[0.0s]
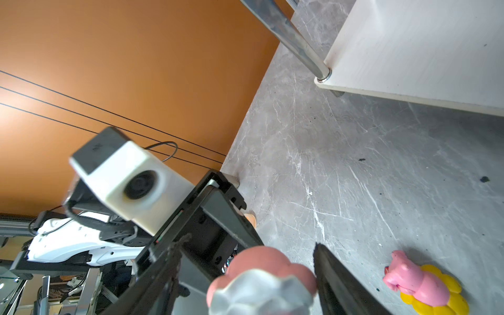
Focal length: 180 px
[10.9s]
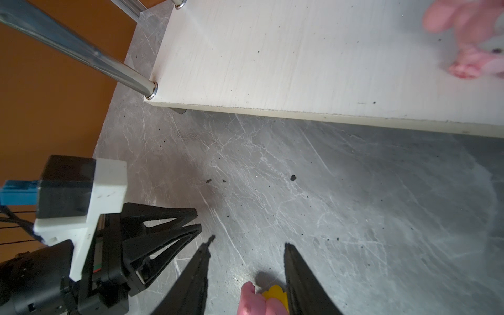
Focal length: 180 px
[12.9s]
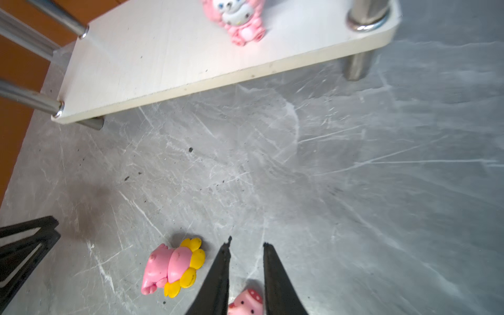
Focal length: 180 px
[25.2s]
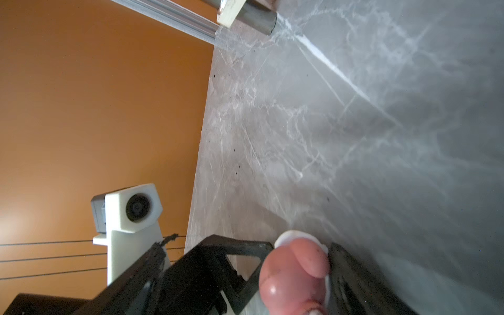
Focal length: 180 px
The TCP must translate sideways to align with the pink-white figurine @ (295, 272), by 2.7 cm right.
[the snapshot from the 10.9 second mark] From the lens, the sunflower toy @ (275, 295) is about 18.7 cm away.
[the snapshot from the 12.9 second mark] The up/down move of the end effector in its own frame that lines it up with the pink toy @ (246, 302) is 10.8 cm down.
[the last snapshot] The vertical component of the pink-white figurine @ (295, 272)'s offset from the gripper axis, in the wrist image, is 0.7 cm down.
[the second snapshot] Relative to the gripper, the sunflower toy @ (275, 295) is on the right.
